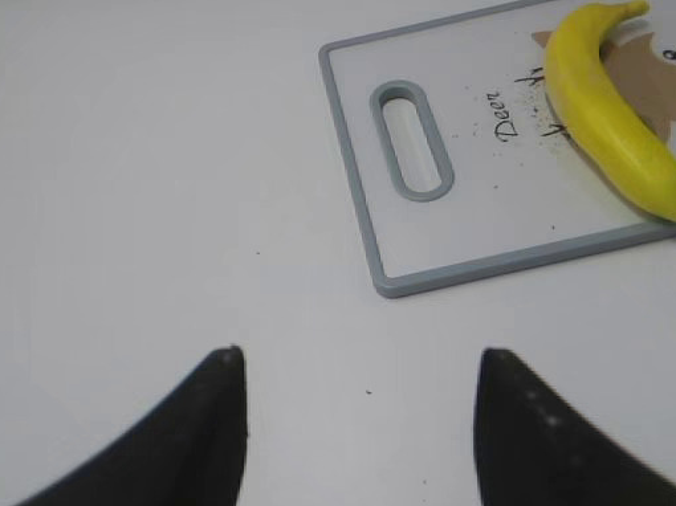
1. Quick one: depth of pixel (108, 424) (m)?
About 0.367 m.
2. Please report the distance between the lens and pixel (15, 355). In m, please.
Close to 0.397 m.
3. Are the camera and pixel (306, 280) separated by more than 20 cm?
Yes.
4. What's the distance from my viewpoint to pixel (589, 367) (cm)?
Looks like 34.8 cm.
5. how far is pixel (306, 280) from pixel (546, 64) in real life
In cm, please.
Looks like 21.9 cm.
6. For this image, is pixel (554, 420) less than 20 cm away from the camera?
Yes.
